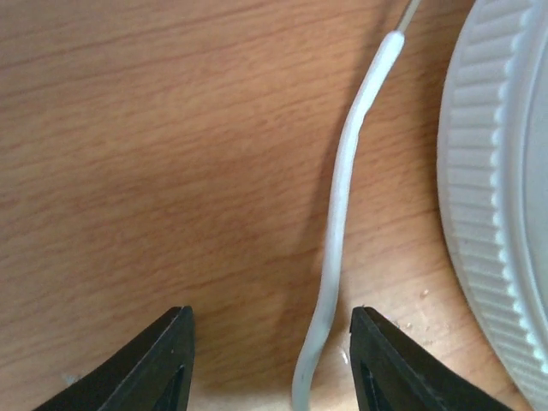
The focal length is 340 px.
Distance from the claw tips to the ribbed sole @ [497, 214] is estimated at 0.066 meters.
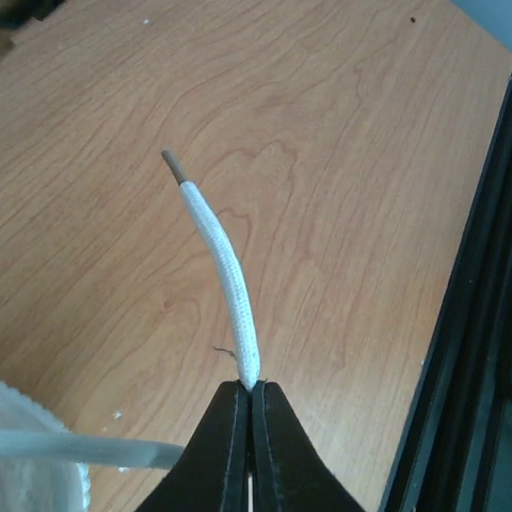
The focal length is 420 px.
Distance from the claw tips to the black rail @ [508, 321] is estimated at 0.246 meters.
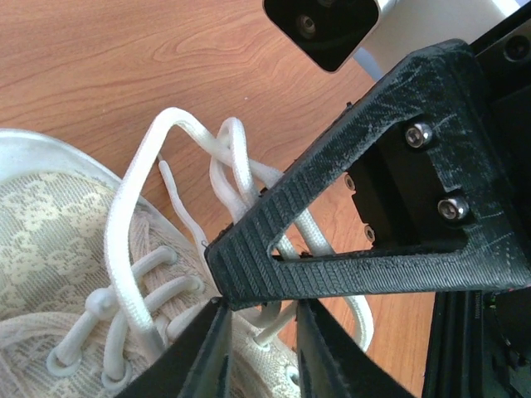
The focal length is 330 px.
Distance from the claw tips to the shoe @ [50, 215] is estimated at 0.088 meters.
